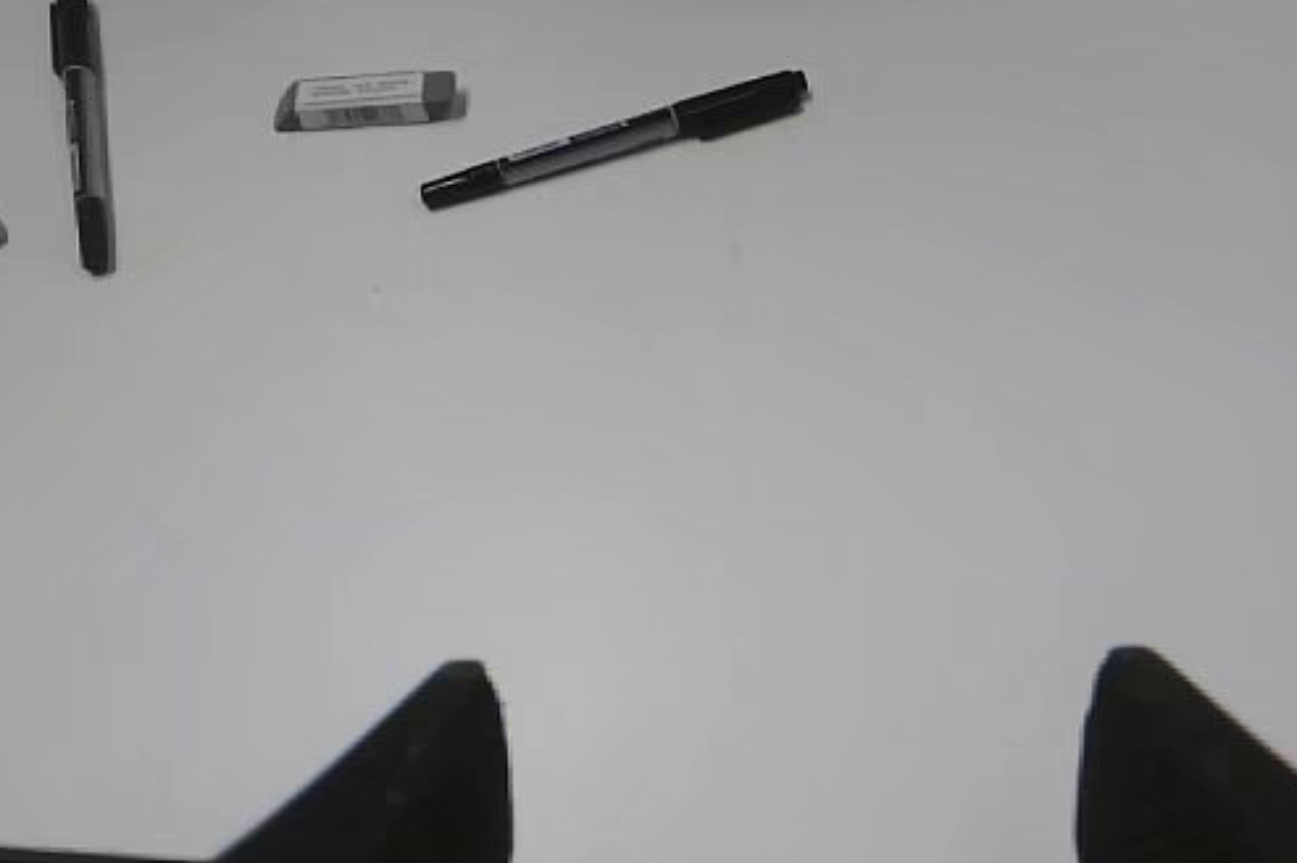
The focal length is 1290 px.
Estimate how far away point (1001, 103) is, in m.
0.457
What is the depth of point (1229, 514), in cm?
37.5
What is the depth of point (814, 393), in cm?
39.8
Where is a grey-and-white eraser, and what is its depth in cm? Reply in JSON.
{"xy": [390, 96], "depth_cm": 44.9}
